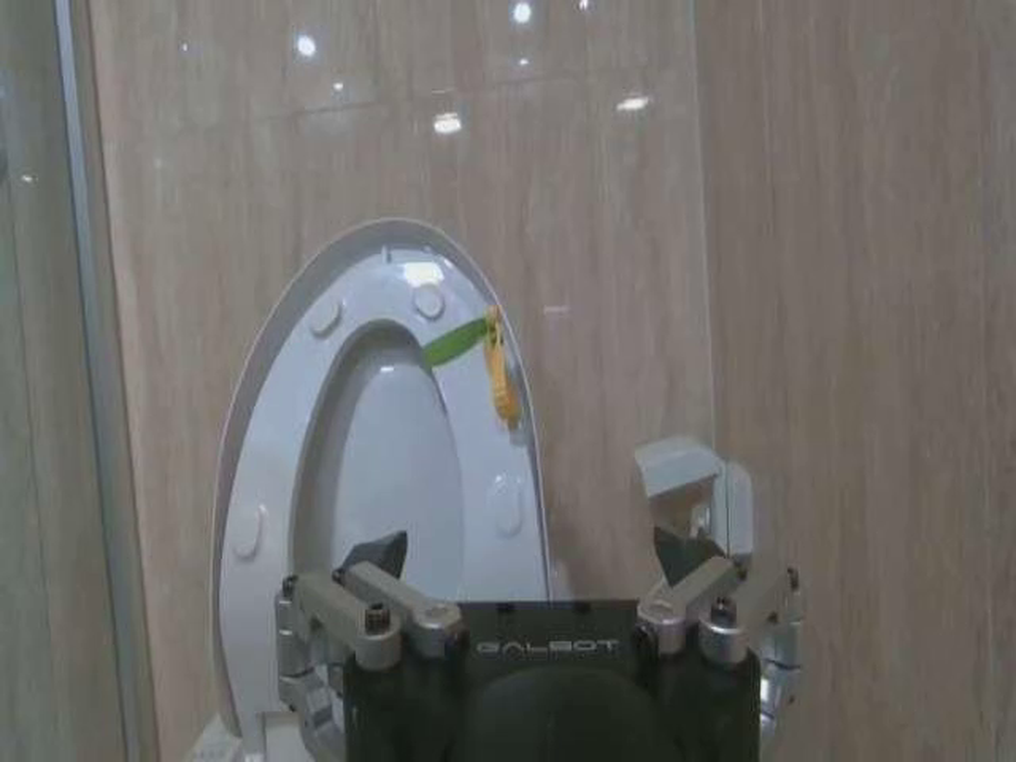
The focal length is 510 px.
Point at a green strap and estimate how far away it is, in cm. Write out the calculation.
Pixel: (461, 340)
Endpoints: (426, 358), (486, 328)
Size in pixels = √((486 − 426)² + (358 − 328)²) = 67 px
Actual size ≈ 7.6 cm
Depth = focal length × actual size ÷ size in pixels = 510 × 7.6 ÷ 67 = 57.9 cm
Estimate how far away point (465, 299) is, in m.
0.62
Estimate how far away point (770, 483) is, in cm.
65.8
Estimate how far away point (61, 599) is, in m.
0.86
